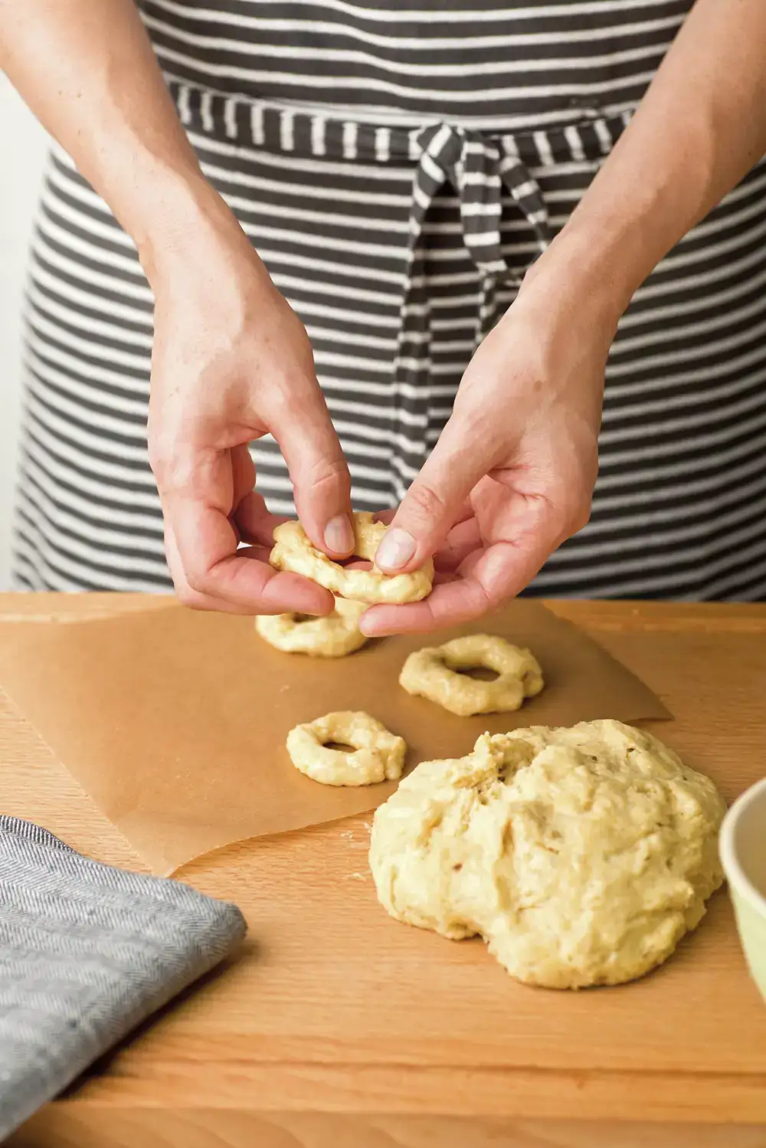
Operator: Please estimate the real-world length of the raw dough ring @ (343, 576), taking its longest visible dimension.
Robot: 3in
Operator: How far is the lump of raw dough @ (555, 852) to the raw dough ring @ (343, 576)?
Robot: 7in
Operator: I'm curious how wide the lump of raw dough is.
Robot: 6in
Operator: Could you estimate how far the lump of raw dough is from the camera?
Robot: 32in
